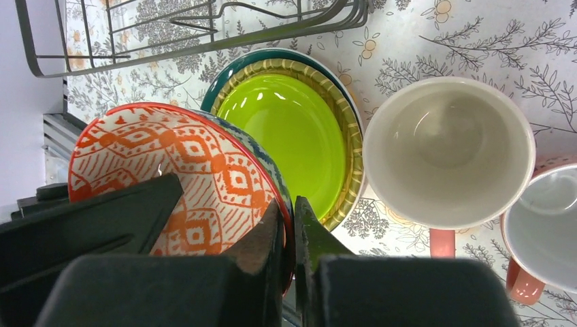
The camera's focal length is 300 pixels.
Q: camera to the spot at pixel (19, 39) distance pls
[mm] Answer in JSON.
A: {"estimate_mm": 530}
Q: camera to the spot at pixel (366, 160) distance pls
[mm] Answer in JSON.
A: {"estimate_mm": 176}
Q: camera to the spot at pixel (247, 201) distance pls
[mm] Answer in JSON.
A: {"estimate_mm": 157}
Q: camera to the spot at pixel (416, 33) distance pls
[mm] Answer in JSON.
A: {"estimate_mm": 240}
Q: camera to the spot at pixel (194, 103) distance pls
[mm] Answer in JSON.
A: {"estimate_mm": 382}
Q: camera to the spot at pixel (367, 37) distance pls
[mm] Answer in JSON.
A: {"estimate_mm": 260}
